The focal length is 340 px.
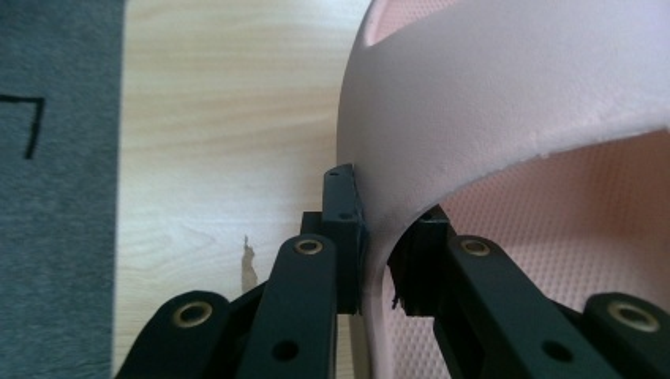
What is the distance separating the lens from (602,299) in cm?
6.0

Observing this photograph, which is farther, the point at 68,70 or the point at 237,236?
the point at 68,70

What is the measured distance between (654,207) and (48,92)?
112.8 cm

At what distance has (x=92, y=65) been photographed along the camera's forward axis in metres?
0.885

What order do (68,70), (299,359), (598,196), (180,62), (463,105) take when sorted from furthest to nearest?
(68,70)
(180,62)
(598,196)
(463,105)
(299,359)

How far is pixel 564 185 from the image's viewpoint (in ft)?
0.625

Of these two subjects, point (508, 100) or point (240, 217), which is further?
point (240, 217)

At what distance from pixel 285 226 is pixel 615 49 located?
0.618ft

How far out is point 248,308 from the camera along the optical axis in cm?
6.7

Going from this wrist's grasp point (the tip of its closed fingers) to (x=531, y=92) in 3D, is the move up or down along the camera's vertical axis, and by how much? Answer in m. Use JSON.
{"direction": "up", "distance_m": 0.020}

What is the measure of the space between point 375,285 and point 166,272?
0.532 feet

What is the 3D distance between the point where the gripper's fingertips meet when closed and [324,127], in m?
0.148

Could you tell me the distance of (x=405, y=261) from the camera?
8.3 centimetres

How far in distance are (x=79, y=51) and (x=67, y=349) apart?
0.727 meters

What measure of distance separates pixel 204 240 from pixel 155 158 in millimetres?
62

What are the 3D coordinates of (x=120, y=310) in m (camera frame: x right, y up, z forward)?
(-0.120, -0.068, 0.191)

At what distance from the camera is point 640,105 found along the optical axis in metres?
0.057

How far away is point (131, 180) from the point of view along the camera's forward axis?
0.694 feet

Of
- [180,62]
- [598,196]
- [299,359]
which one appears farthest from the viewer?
[180,62]

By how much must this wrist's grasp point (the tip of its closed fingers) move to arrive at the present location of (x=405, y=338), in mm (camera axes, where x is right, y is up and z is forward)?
(17, -54, 18)

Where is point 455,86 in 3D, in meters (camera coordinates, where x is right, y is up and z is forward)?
(0.026, 0.022, 0.074)

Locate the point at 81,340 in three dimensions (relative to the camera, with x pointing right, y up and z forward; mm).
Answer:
(-541, -321, 725)

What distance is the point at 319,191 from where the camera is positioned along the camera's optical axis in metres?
0.235

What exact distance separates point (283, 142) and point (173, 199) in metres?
0.080

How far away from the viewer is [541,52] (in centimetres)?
6.7

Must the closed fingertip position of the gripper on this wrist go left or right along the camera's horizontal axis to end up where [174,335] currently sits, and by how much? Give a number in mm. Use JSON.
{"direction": "left", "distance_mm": 35}

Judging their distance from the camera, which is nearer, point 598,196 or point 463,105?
point 463,105
